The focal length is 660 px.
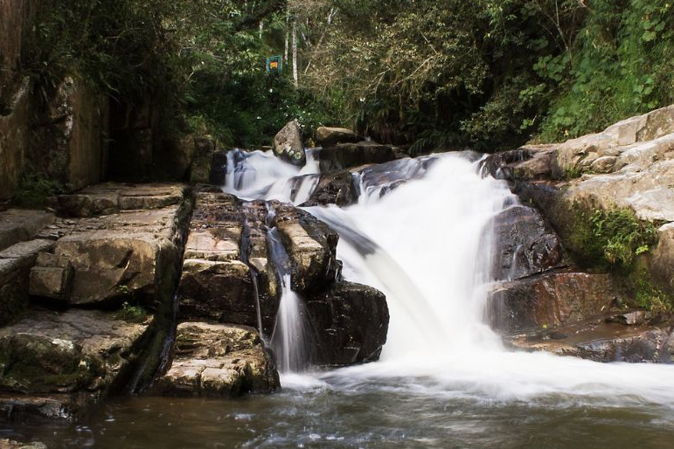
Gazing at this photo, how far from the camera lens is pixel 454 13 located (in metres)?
15.4

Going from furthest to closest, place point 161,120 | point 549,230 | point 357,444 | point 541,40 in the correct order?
point 541,40 → point 161,120 → point 549,230 → point 357,444

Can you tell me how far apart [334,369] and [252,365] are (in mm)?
1320

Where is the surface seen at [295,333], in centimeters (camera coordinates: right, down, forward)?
(-44, 116, 697)

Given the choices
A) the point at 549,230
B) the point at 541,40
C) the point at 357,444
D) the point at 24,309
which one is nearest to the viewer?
the point at 357,444

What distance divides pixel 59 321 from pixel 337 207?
638 cm

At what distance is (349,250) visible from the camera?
30.3 ft

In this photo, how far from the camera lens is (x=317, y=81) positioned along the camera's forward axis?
1841 centimetres

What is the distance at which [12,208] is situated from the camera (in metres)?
7.48

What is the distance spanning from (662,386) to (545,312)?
85.5 inches

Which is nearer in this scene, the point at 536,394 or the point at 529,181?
the point at 536,394

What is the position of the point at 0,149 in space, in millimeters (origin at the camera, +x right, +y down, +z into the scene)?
(-3774, -842, 7144)

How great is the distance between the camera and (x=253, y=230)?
341 inches

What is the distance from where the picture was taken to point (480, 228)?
9835 millimetres

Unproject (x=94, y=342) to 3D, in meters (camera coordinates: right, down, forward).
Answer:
(-2.07, 1.01, 5.44)

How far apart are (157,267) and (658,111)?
805 cm

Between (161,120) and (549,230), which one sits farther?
(161,120)

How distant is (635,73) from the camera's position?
12151 millimetres

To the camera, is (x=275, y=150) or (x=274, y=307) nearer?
(x=274, y=307)

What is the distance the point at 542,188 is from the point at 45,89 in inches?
277

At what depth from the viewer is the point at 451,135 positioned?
1609 centimetres

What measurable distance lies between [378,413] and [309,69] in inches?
700

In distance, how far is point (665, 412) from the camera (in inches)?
217
